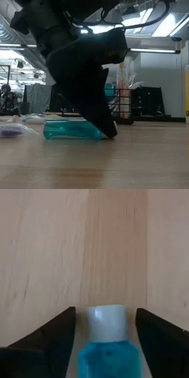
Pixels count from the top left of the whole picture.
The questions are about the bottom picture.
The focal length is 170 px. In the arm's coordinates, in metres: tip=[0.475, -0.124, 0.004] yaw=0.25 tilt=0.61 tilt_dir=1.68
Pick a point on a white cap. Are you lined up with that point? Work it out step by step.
White cap: pixel (107, 323)
Spot straight below the gripper: (105, 314)
Offset right in the image ≈ 0.000 m
Offset up in the image ≈ -0.006 m
Image right, in the arm's axes = (cos(yaw), sin(yaw)) = (cos(0.25), sin(0.25)) = (0.969, 0.247)
Image up, in the arm's axes = (-sin(yaw), cos(yaw)) = (-0.247, 0.969)
Move = offset right × image right + offset up × image up = 0.000 × (0.969, 0.247) + (-0.006) × (-0.247, 0.969) = (0.001, -0.006) m
Target = tip + move = (0.475, -0.124) + (0.001, -0.006) = (0.476, -0.130) m
Length of the move = √(0.001² + (-0.006)²) = 0.006 m
Lined up (within 0.02 m)? 0.006 < 0.02, so yes
